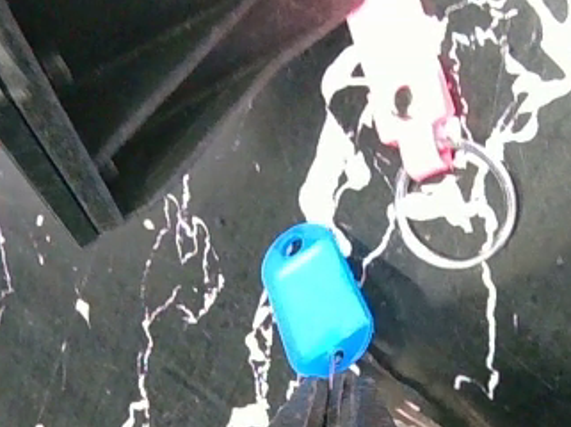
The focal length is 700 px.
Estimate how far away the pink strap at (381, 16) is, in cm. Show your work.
Real size ≈ 1.8 cm
Edge pixels: (350, 29), (420, 2)
Size in the image = √((420 - 350)² + (29 - 2)²) = 75 px
Depth = focal length · real size / size in the image = 700 · 1.8 / 75 = 16.8 cm
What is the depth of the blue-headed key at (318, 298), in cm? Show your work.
Real size ≈ 2.1 cm
Edge pixels: (274, 315), (356, 285)
Size in the image = √((356 - 274)² + (315 - 285)²) = 87 px
Depth = focal length · real size / size in the image = 700 · 2.1 / 87 = 16.9 cm
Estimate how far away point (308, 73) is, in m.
0.177
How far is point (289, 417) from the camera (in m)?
0.114
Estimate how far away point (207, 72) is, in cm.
14.3
